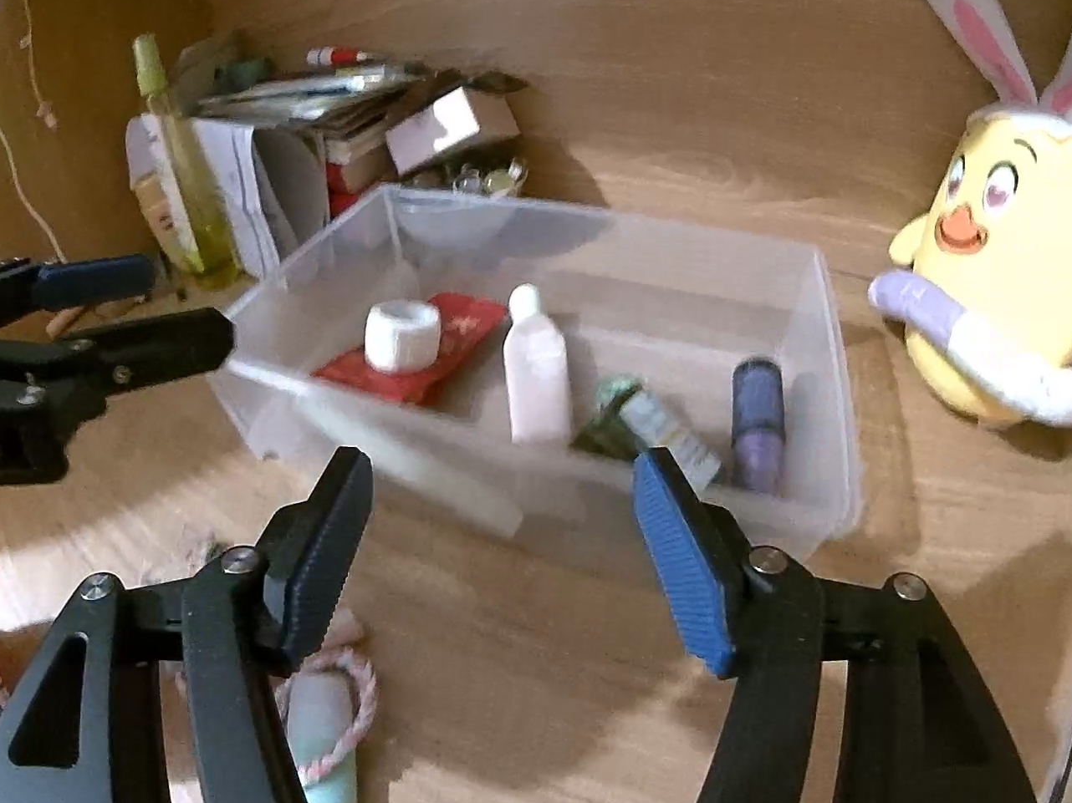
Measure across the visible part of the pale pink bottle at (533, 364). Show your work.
Actual size ~ 3.3 cm
Endpoints: (503, 368), (567, 361)
Apparent size = sqrt((567 - 503)**2 + (368 - 361)**2) = 64 px
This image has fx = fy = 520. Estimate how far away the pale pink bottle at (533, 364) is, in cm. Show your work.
Depth = focal length * actual size / apparent size = 520 * 3.3 / 64 = 26.8 cm
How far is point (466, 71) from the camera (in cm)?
37.3
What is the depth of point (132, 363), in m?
0.107
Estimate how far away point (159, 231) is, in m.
0.380
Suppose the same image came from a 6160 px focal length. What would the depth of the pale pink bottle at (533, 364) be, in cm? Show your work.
Depth = focal length * actual size / apparent size = 6160 * 3.3 / 64 = 317.6 cm
